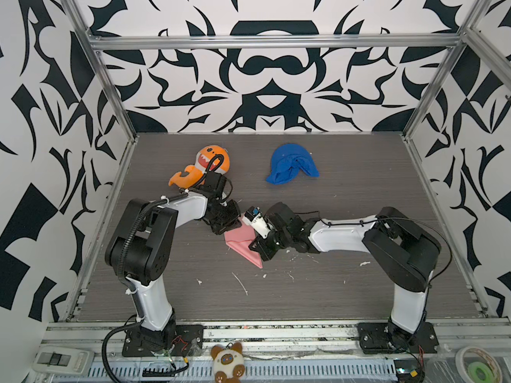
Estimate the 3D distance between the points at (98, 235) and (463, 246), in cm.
123.0
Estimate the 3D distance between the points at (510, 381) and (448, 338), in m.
0.143
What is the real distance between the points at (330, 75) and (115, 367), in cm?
110.2
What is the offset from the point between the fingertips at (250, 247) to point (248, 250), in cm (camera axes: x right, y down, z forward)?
-0.6, 0.7, -0.8
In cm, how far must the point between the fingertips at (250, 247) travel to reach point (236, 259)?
5.4
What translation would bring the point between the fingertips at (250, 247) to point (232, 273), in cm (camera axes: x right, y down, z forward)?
-5.3, 6.8, -3.9
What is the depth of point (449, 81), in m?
1.039
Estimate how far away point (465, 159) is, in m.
0.953
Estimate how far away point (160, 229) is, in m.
0.510
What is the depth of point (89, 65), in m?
1.001
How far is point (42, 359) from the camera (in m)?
0.691
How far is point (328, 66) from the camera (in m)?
1.058
